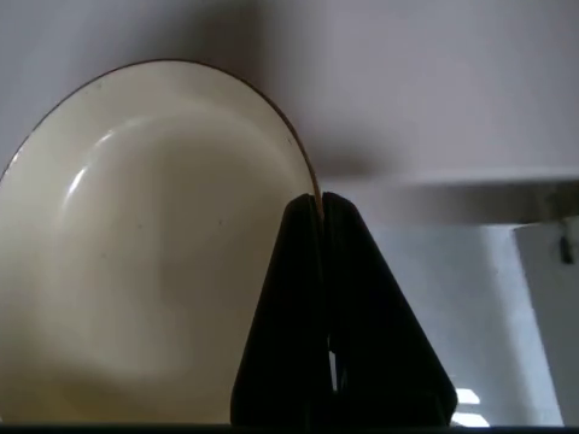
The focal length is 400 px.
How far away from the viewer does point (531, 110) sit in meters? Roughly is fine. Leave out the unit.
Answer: 0.19
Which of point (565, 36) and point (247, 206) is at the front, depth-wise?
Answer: point (247, 206)
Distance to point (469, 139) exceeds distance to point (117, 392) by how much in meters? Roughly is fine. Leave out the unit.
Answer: 0.03
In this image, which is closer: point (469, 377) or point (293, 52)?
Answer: point (293, 52)
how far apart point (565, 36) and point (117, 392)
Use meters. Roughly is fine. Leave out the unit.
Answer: 0.26
